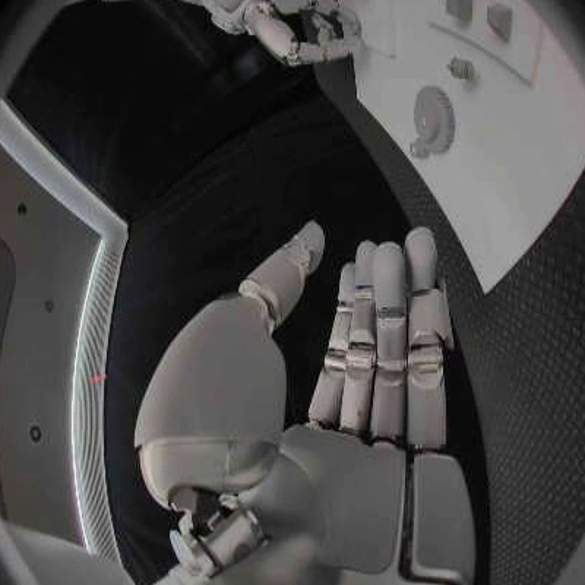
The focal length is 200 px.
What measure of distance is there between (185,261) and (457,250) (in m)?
1.199

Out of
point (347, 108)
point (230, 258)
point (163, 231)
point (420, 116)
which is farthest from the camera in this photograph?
point (163, 231)

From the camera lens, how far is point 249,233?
3.156 feet

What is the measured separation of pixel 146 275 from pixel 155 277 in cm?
12.2

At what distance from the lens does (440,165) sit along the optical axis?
0.179m

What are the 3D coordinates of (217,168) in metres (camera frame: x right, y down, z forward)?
(-0.550, -0.729, 1.290)

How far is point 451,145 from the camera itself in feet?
0.485

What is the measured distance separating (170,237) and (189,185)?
40.3 cm

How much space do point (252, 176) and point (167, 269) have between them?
692 mm

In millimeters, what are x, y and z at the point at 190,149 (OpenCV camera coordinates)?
(-808, -920, 1314)

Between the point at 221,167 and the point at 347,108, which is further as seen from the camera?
the point at 221,167

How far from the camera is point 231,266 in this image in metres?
0.924

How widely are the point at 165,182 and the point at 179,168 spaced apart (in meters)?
0.161

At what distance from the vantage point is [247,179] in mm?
1123

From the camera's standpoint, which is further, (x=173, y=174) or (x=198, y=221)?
(x=173, y=174)

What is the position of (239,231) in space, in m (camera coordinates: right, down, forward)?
(-0.276, -0.254, 0.989)

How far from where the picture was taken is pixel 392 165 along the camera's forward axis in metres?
0.330

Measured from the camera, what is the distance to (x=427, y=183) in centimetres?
22.0

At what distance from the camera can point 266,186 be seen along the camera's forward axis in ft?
3.424

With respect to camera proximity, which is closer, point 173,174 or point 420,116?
point 420,116

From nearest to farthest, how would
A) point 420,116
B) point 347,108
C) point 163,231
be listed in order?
1. point 420,116
2. point 347,108
3. point 163,231

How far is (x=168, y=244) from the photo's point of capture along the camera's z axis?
45.85 inches

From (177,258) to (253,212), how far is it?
52.6 centimetres
